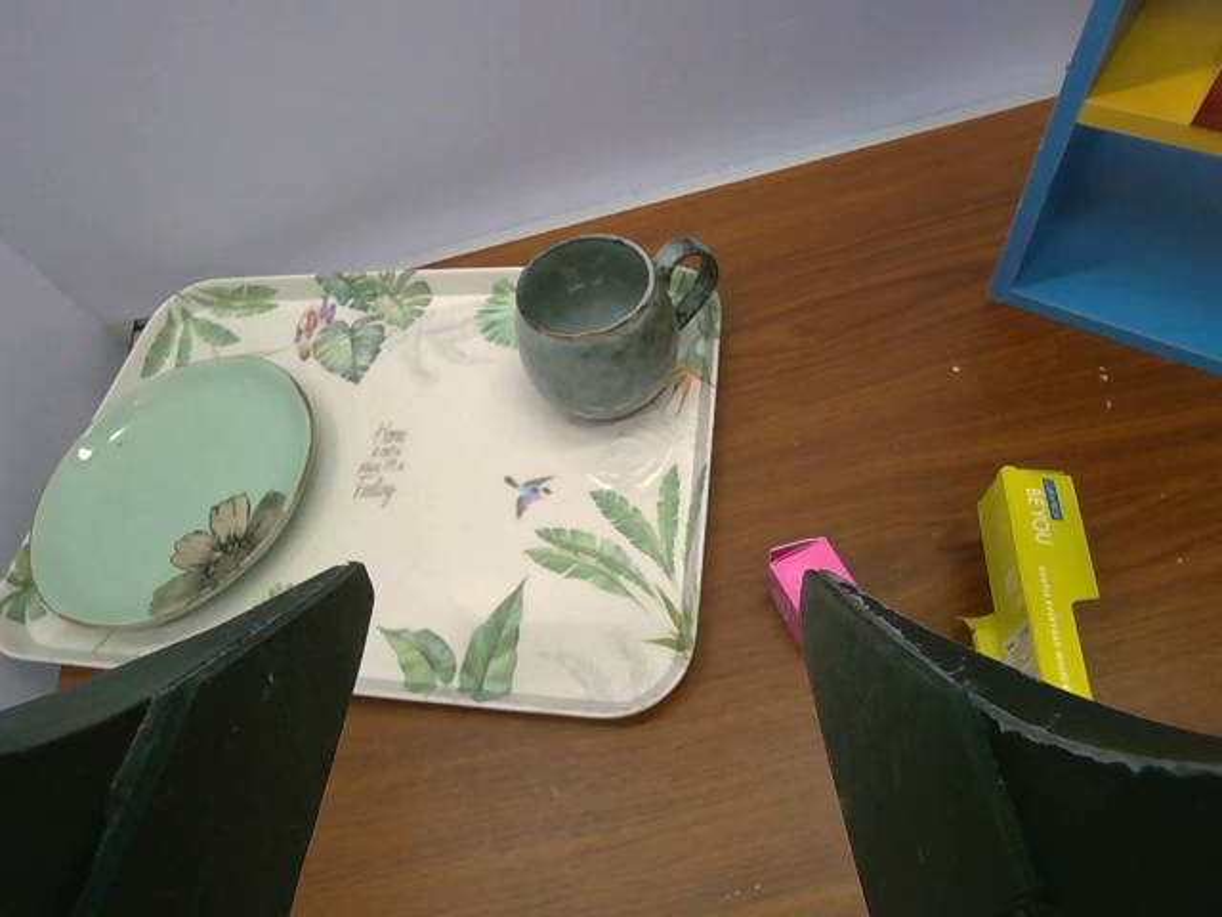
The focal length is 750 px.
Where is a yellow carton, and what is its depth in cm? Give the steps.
Location: (1037, 554)
Edges: (989, 577), (1096, 585)
Size in pixels = √((1096 - 989)² + (585 - 577)²) = 107 px
True size ≈ 4.4 cm
Distance from the camera = focal length × true size / size in pixels = 750 × 4.4 / 107 = 30.8 cm
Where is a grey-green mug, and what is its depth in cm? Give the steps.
Location: (617, 335)
Edges: (616, 237), (616, 417)
Size in pixels = 417 - 237 = 180 px
True size ≈ 10.4 cm
Distance from the camera = focal length × true size / size in pixels = 750 × 10.4 / 180 = 43.3 cm
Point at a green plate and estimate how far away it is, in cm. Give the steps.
Location: (180, 486)
Edges: (37, 590), (307, 399)
Size in pixels = √((307 - 37)² + (590 - 399)²) = 331 px
True size ≈ 19.7 cm
Distance from the camera = focal length × true size / size in pixels = 750 × 19.7 / 331 = 44.6 cm
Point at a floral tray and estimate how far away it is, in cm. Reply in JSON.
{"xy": [527, 539], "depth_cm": 43.8}
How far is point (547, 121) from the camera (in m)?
0.541
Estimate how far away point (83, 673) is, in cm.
44.6
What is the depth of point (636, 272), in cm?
43.0
